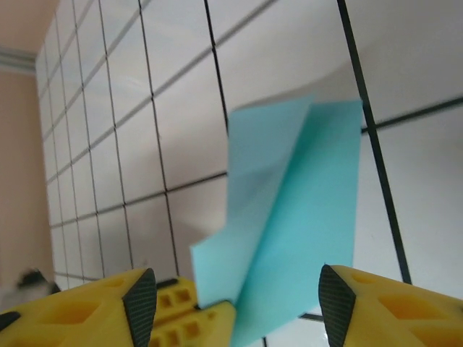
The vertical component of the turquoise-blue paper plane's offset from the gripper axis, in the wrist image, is 1 centimeter up.
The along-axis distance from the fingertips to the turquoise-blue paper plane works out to 9 centimeters.
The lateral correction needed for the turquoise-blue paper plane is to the right.
